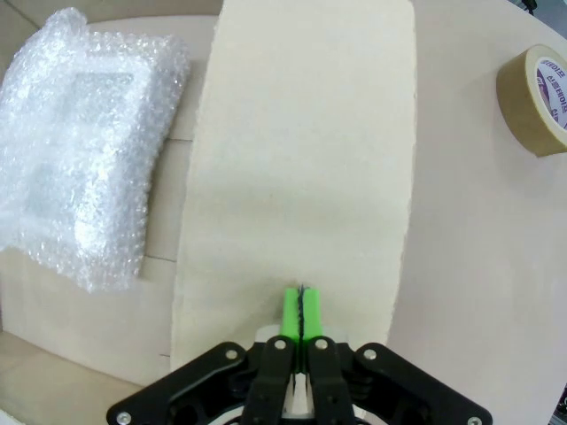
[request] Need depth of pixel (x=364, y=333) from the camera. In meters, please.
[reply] 0.14
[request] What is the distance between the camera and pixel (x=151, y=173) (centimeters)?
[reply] 24
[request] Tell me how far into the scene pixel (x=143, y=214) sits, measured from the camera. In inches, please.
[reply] 10
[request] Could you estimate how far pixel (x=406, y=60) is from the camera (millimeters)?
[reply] 141
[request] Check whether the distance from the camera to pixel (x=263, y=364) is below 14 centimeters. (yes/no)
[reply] yes
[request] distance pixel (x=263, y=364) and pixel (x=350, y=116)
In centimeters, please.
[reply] 11
